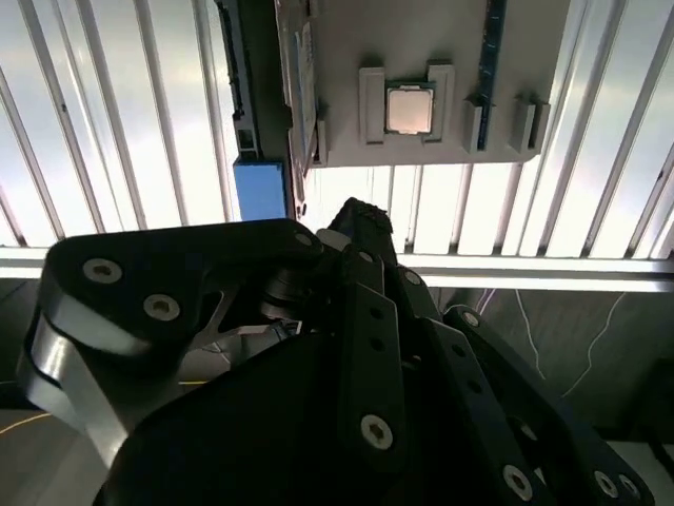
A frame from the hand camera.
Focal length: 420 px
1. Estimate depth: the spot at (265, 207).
Maybe 7.2 inches.
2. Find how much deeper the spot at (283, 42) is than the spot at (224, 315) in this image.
It's 2.2 inches deeper.
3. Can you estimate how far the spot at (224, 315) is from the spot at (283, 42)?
4.3 inches or so.
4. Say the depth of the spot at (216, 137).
13.0 inches, roughly.
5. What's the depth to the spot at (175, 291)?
3.0 inches, roughly.
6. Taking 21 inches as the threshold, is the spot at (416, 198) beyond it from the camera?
no
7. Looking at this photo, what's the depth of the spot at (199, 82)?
Approximately 12.1 inches.
